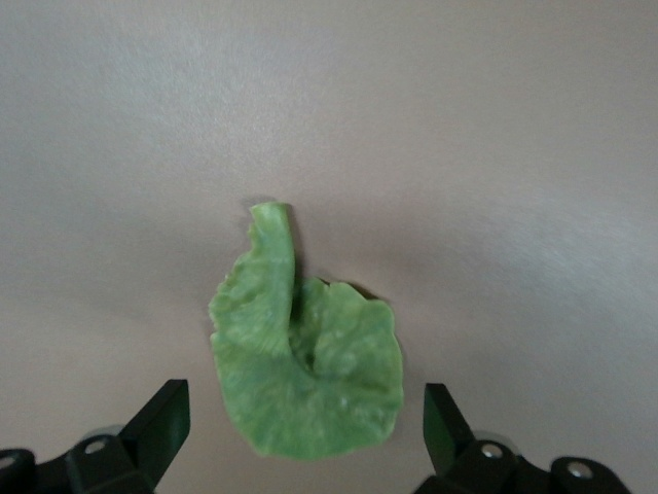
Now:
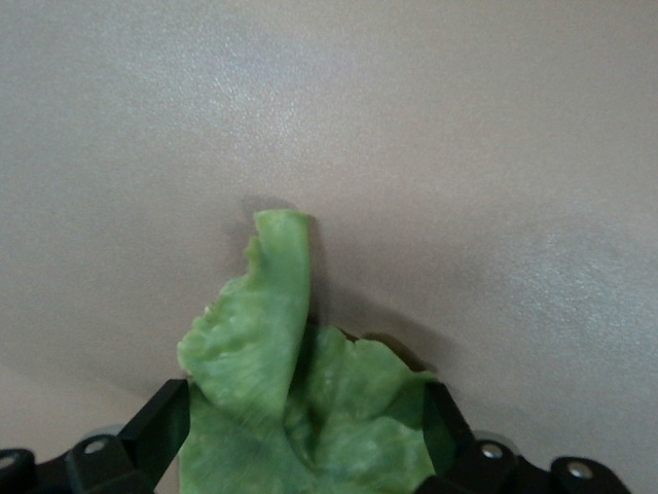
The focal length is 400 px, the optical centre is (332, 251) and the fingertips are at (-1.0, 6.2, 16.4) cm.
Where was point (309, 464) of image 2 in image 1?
[310, 372]
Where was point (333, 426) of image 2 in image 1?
[322, 343]
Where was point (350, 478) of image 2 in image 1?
[338, 378]
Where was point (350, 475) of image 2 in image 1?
[338, 376]
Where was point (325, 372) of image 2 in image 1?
[312, 308]
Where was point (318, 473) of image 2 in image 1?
[316, 378]
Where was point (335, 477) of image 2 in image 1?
[328, 379]
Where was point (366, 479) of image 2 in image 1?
[350, 378]
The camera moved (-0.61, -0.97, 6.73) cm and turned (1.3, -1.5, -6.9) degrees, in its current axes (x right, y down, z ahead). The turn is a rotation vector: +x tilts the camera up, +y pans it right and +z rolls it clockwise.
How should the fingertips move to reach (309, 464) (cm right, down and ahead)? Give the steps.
Match in image 1: (310, 372)
Lens distortion: small
Without the rotation = (310, 372) rotated by (-1.3, 1.5, 6.9) degrees = (305, 379)
Disparity in y = 379 - 464 = -85 px
Pixels from centre = 379 - 251 = 128 px
Depth = (focal length · move down - pixels from centre · move ahead) / disparity = (400 · (-0.97) - 128 · 6.73) / (-85) = (-388 - 861.44) / (-85) = -1249.44 / (-85) = 14.7 cm
Right of the camera = (x - centre x) · depth / focal length = (309 - 332) · 14.7 / 400 = -0.8 cm
Down from the camera = (y - centre y) · depth / focal length = (464 - 251) · 14.7 / 400 = 7.8 cm
From the fingertips = (right, down, depth) - fingertips = (-0.8, 7.8, 14.7) - (-1.0, 6.2, 16.4) = (0.2, 1.6, -1.7) cm
Between the fingers? maybe
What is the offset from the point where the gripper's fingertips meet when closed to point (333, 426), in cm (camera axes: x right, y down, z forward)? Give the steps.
Match in image 1: (322, 343)
Lens distortion: small
Without the rotation = (322, 343) rotated by (-1.3, 1.5, 6.9) degrees = (321, 351)
Disparity in y = 351 - 426 = -75 px
Pixels from centre = 351 - 251 = 100 px
Depth = (focal length · move down - pixels from centre · move ahead) / disparity = (400 · (-0.97) - 100 · 6.73) / (-75) = (-388 - 673) / (-75) = -1061 / (-75) = 14.1 cm
Right of the camera = (x - centre x) · depth / focal length = (333 - 332) · 14.1 / 400 = 0.0 cm
Down from the camera = (y - centre y) · depth / focal length = (426 - 251) · 14.1 / 400 = 6.2 cm
From the fingertips = (right, down, depth) - fingertips = (0.0, 6.2, 14.1) - (-1.0, 6.2, 16.4) = (1.0, 0.0, -2.3) cm
Between the fingers? yes
